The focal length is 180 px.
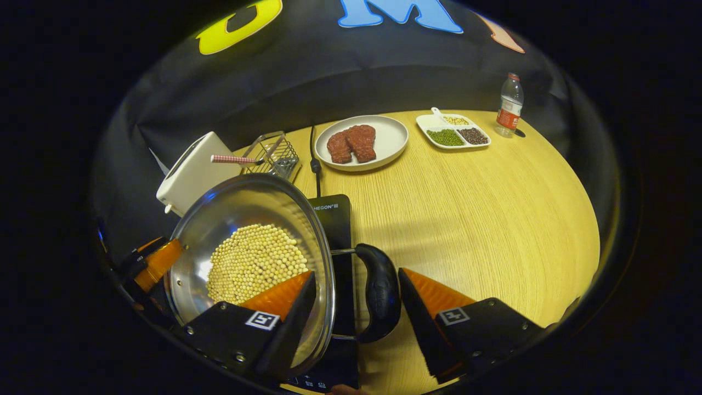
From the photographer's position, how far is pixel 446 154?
12.06 inches

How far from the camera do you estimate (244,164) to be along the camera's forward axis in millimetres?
259

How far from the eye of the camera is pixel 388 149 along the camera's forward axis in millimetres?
338

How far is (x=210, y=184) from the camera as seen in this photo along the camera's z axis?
0.947 feet

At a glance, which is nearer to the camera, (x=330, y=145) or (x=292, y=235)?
(x=292, y=235)

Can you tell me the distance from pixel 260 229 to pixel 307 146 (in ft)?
0.938

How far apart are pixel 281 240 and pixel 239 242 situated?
77mm

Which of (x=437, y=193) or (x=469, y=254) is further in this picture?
(x=437, y=193)

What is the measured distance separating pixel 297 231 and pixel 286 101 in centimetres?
43.2

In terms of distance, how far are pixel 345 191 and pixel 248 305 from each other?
0.817 feet

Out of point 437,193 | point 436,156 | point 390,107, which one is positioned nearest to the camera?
point 437,193

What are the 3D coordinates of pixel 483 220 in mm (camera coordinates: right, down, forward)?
(196, 32, 208)

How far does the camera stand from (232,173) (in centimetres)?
35.9

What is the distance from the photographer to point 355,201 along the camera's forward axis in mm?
286

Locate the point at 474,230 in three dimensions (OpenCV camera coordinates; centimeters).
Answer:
(17.5, 4.7, 20.4)

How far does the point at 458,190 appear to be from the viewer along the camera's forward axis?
0.826 ft

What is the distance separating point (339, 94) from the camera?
395 mm

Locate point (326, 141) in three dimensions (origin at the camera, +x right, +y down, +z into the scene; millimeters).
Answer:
(-60, -162, 389)

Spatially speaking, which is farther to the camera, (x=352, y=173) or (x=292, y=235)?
(x=352, y=173)

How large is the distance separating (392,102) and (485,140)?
0.916 ft

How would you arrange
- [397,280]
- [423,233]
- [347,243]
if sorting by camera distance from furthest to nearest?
1. [423,233]
2. [347,243]
3. [397,280]

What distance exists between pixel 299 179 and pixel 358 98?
30.7 cm

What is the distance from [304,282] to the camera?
123 millimetres
